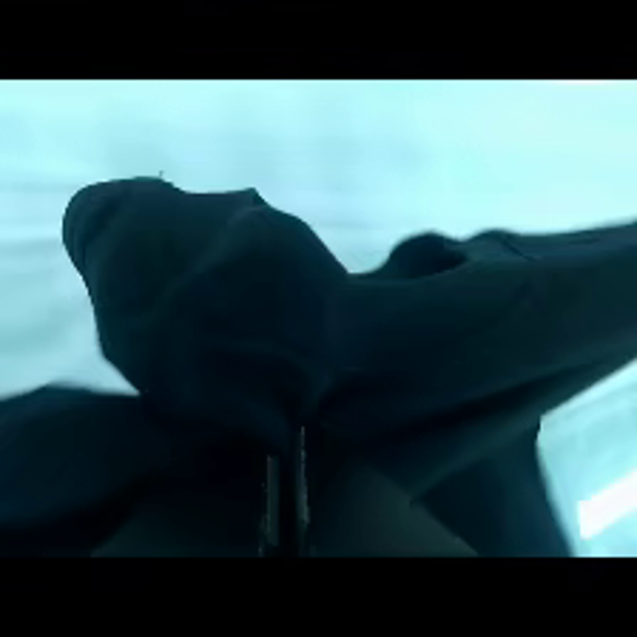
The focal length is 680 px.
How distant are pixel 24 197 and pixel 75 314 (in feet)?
0.19

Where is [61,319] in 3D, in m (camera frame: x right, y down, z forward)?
(-0.108, -0.005, 0.312)

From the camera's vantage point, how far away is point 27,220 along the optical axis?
12.19 inches

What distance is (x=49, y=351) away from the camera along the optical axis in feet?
1.01

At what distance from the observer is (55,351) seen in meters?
0.31

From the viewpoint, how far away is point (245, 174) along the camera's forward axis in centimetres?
38.5

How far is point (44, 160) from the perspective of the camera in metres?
0.32

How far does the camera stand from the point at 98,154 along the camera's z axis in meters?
0.33

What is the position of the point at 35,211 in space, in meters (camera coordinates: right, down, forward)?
(-0.119, -0.054, 0.312)

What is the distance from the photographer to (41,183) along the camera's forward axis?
0.32 m

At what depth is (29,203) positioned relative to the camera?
12.27 inches

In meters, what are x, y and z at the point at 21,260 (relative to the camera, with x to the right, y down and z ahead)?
(-0.123, -0.031, 0.306)

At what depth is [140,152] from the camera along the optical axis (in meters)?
0.35
